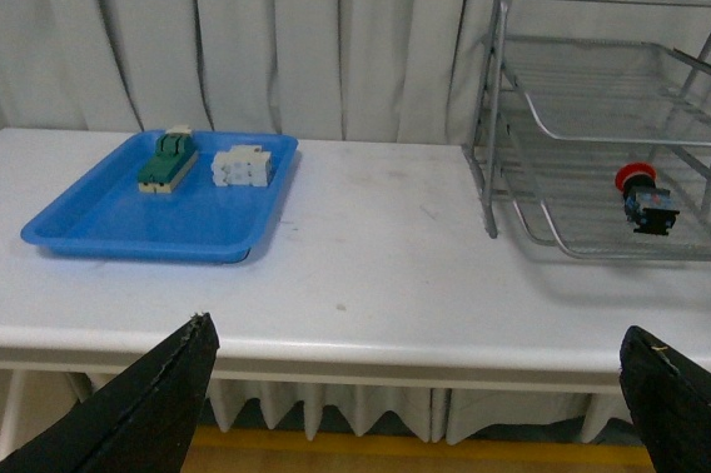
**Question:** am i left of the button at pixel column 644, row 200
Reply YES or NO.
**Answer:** YES

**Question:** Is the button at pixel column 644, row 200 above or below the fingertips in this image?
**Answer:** The button at pixel column 644, row 200 appears above the fingertips in the image.

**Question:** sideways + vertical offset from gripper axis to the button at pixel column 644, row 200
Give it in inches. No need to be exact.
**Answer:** In the end effector's frame, pointing the fingers straight at the button at pixel column 644, row 200 calls for a shift of 10 in to the right and 6 in down.

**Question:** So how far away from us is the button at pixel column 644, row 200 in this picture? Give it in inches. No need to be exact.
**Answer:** The button at pixel column 644, row 200 lies at roughly 18 in from the camera.

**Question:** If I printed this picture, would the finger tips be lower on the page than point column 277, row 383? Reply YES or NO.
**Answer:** NO.

